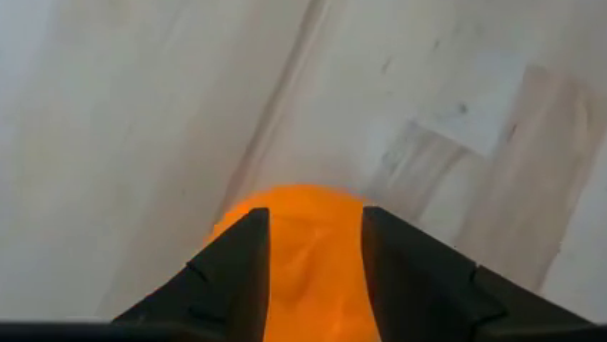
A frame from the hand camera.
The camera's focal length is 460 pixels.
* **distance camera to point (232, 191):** 208 millimetres.
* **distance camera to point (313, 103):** 210 millimetres.
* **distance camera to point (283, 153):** 209 millimetres.
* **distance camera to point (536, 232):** 212 millimetres.
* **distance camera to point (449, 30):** 213 millimetres.
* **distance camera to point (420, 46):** 212 millimetres.
